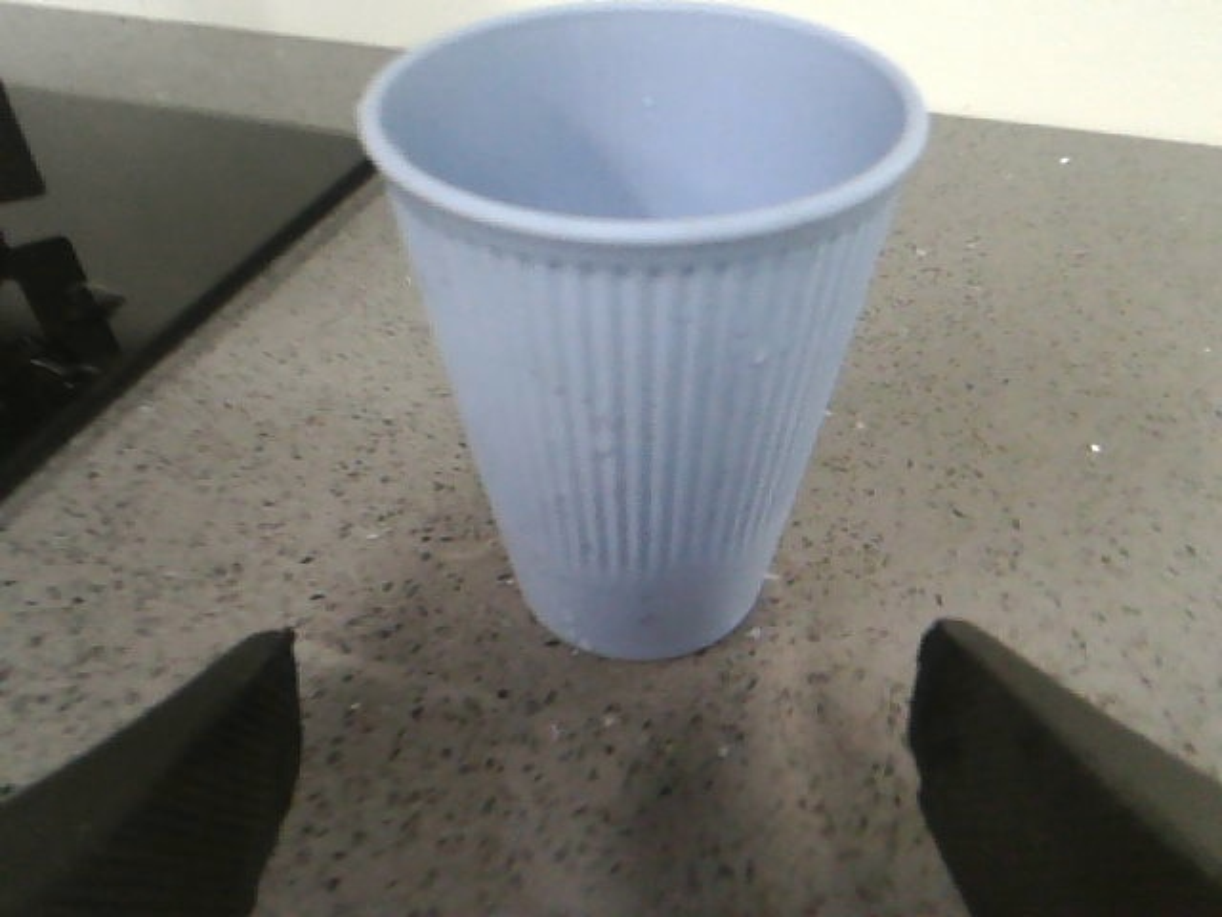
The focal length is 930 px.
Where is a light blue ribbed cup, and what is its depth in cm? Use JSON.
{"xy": [642, 191], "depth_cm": 16.5}
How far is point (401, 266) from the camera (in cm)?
30.8
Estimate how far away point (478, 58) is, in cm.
15.5
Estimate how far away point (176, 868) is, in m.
0.084
